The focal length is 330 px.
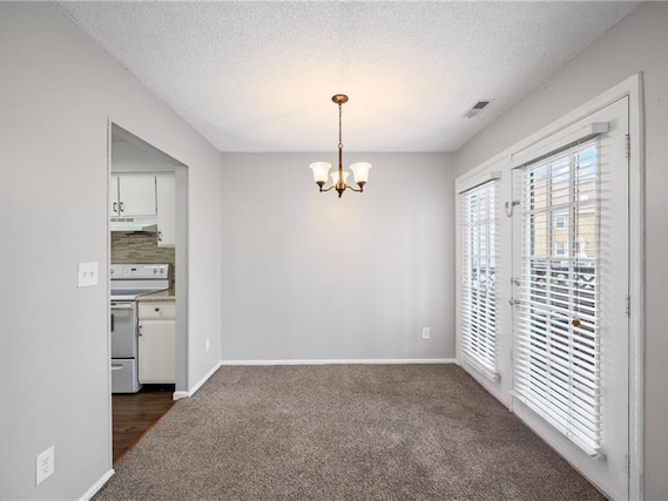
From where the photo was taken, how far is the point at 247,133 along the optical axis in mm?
3233

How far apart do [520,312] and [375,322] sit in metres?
1.69

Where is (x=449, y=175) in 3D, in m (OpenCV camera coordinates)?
(1.37, -0.89, 3.95)

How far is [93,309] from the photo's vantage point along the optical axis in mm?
1828

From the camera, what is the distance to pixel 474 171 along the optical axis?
3319 mm

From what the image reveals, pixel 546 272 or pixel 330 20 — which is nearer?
pixel 330 20

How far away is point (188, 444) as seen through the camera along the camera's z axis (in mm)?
2299

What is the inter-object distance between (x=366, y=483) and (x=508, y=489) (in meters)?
0.79

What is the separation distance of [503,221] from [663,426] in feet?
5.45

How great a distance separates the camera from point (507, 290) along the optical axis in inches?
108

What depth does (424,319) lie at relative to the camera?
3.91 meters

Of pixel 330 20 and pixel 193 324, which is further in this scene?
pixel 193 324

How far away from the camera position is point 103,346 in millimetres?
1924

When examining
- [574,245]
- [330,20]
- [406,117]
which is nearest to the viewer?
[330,20]

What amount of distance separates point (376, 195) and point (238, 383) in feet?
8.30

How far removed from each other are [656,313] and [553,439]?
119cm

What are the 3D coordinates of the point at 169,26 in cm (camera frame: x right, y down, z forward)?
(-85, -116, 172)

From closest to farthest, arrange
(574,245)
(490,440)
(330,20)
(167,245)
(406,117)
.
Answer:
(330,20) < (574,245) < (490,440) < (406,117) < (167,245)

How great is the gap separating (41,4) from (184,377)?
2.76 meters

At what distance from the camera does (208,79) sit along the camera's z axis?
222 cm

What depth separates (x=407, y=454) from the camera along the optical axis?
7.14 feet

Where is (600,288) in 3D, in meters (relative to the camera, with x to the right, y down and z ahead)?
(1.44, 0.20, 1.79)

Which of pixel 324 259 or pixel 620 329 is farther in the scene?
pixel 324 259
